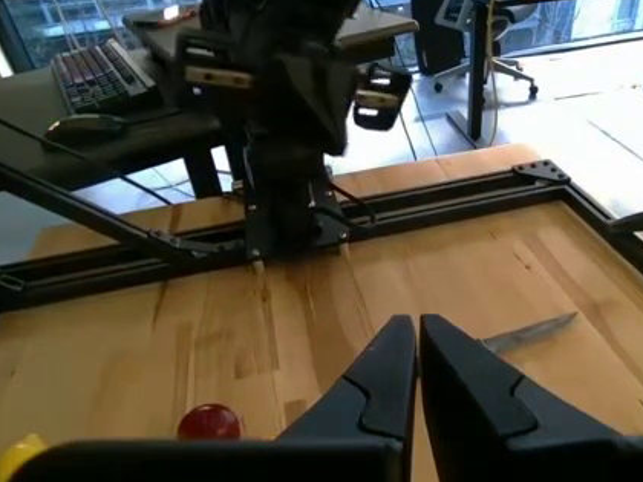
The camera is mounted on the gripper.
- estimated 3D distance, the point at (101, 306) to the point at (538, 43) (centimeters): 378.0
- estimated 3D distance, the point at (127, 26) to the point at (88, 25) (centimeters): 239.1
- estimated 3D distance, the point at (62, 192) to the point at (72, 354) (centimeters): 17.1
